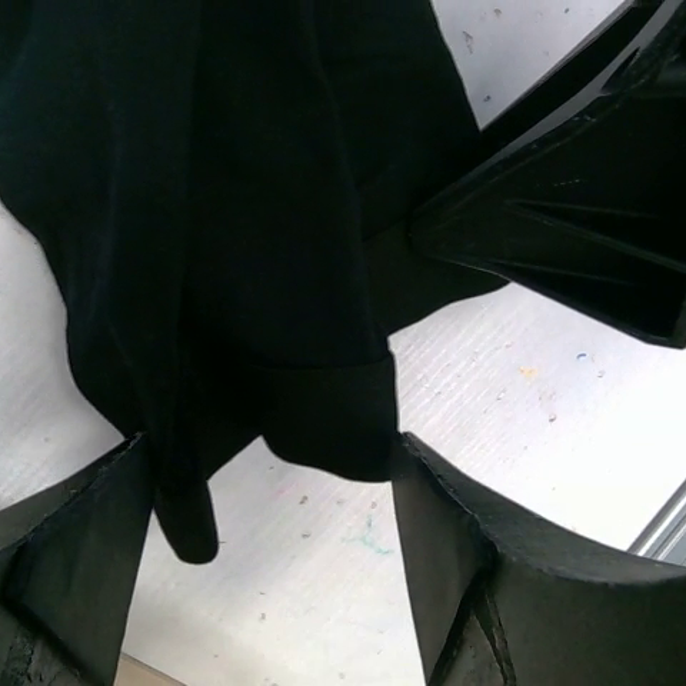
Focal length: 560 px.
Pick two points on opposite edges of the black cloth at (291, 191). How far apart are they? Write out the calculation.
Physical size ~ 13.3 cm
Edges: (59, 285), (472, 119)
Size in the image = sqrt((472 - 59)**2 + (285 - 119)**2) = 445 px
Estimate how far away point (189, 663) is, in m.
0.204
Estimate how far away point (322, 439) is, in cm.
15.7
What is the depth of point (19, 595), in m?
0.073
